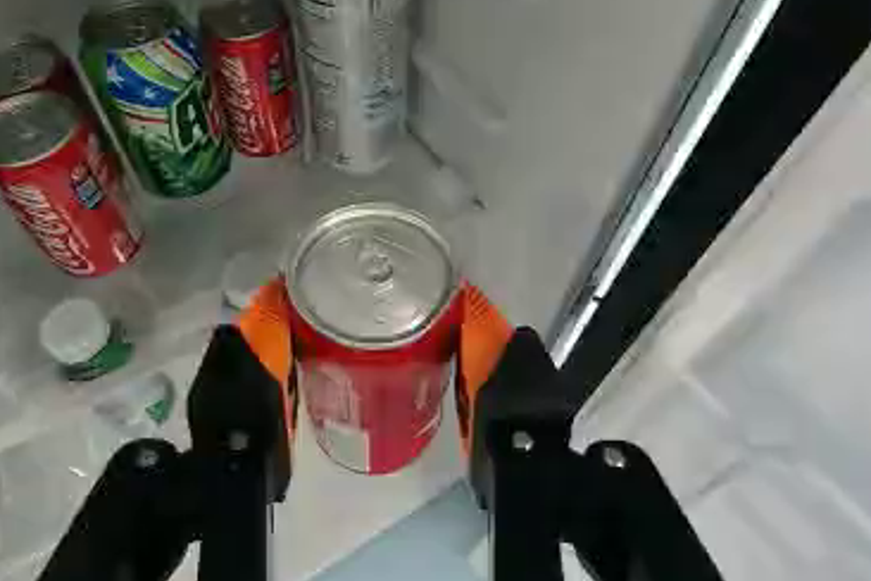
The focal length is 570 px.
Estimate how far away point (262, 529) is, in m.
0.109
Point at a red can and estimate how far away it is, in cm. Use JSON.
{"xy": [51, 165], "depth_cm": 28.1}
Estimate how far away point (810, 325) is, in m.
0.154
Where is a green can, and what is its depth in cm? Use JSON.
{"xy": [141, 53], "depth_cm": 30.1}
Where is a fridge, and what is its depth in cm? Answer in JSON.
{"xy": [765, 29], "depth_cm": 18.6}
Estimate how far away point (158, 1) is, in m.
0.324
